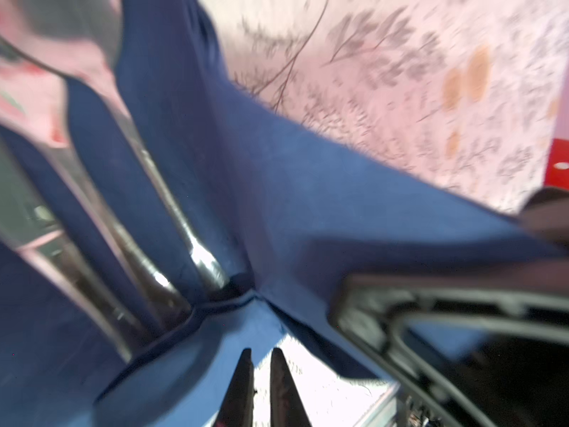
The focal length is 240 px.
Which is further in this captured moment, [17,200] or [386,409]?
[386,409]

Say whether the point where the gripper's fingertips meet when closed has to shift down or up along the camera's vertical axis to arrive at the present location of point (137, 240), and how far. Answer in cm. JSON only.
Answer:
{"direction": "up", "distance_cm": 4.6}

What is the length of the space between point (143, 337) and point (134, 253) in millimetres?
33

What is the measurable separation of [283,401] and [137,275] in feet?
0.210

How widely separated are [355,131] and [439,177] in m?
0.109

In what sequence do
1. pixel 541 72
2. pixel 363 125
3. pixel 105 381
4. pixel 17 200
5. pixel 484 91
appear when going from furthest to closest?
pixel 541 72, pixel 484 91, pixel 363 125, pixel 105 381, pixel 17 200

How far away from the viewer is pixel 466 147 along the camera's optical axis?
0.225m

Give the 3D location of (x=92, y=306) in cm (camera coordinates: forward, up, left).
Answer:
(7.7, -3.1, 6.8)

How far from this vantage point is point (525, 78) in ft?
0.876

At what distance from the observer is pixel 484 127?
23.8cm

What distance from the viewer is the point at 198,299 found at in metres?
0.100

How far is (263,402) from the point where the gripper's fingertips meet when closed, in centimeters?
7.2

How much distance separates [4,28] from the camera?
0.187ft

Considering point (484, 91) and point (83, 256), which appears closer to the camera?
point (83, 256)

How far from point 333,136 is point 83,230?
0.386ft

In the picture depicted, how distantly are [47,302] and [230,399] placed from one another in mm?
66

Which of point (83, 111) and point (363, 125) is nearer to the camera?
point (83, 111)

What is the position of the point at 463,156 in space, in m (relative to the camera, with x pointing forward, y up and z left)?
(0.225, 0.046, -0.154)

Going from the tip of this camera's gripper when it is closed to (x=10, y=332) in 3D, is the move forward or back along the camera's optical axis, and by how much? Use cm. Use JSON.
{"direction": "back", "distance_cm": 2.6}

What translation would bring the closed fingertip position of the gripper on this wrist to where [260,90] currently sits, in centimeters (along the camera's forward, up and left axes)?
(1.3, 10.4, 0.1)

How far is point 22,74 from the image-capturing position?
6.0 centimetres

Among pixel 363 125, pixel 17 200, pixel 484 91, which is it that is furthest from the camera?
pixel 484 91

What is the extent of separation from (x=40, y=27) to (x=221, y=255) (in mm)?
86

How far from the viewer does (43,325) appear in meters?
0.070

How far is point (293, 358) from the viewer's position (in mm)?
148

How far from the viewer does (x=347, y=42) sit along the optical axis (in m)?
0.127

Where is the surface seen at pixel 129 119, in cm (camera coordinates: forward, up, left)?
(7.6, 2.9, 5.2)
